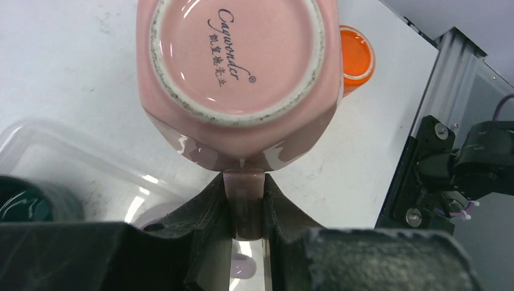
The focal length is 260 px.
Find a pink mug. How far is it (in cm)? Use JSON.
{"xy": [240, 70], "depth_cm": 7.3}
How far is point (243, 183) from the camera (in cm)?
10.3
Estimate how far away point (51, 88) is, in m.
0.30
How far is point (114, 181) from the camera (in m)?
0.30
